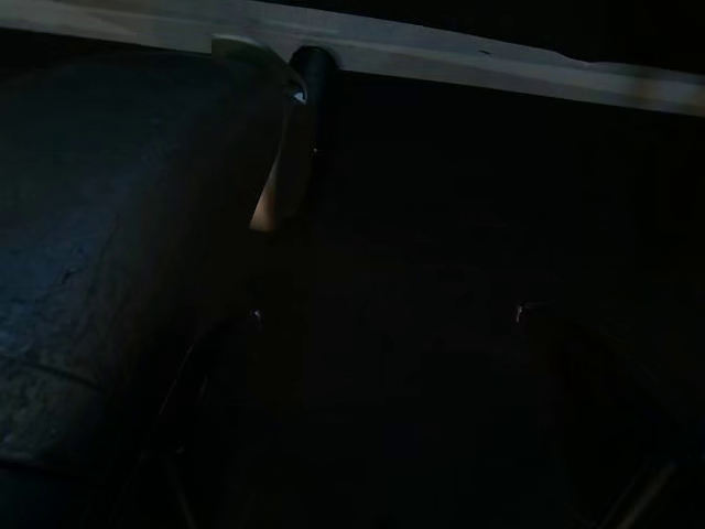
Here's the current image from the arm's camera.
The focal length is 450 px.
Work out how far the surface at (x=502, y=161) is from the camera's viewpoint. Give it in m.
Approximately 0.577 m.
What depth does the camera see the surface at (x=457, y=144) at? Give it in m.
Somewhere near 0.581 m.
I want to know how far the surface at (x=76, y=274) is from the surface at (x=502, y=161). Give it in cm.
It comes to 57.1 cm.
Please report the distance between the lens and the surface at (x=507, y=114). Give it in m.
It's 0.570 m away.
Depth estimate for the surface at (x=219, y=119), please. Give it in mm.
Somewhere near 131 mm.
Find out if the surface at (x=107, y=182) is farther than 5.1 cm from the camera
Yep
